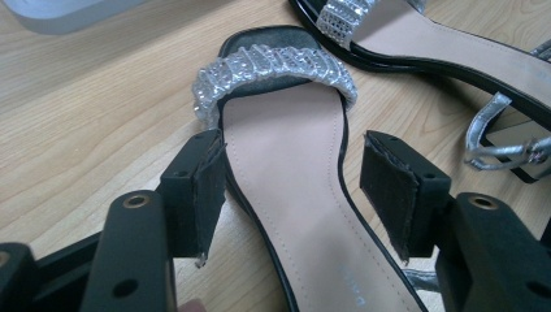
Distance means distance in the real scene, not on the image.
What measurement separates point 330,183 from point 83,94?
6.09 inches

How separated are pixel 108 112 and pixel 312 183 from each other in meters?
0.127

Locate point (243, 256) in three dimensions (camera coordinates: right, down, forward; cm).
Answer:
(-1.7, 5.3, 14.8)

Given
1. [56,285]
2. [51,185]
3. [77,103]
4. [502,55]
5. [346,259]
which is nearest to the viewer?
[56,285]

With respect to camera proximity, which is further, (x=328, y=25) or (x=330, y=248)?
(x=328, y=25)

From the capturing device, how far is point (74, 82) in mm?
171

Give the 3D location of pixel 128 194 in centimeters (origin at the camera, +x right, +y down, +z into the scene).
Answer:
(-3.8, 1.0, 7.3)

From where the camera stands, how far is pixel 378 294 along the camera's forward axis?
0.108 meters

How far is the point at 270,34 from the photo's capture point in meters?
0.192

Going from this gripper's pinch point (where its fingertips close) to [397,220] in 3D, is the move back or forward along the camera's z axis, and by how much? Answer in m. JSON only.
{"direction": "back", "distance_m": 0.022}

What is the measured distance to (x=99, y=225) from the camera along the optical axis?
0.463 feet

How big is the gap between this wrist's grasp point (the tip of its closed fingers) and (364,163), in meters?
0.031

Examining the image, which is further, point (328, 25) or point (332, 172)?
point (328, 25)

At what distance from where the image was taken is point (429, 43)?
21.5cm

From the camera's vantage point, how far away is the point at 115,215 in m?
0.066

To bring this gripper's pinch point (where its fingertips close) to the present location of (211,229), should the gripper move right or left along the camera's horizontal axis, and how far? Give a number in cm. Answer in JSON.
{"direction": "left", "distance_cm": 2.5}

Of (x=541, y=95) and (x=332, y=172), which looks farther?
(x=541, y=95)

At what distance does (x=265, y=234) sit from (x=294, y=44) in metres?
0.130

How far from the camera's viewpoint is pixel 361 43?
211mm

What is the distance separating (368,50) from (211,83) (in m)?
0.132

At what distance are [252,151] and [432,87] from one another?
0.165 metres

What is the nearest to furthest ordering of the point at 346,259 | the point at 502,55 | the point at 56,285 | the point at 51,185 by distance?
the point at 56,285, the point at 346,259, the point at 51,185, the point at 502,55

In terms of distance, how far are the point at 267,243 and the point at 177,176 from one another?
6.0 cm

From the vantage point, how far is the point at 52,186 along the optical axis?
0.474 feet

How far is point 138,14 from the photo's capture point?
202 mm

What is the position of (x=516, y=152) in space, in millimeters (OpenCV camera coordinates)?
(138, -2, 160)

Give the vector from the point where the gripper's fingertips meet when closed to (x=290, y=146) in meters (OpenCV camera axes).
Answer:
(0.004, -0.001, 0.053)
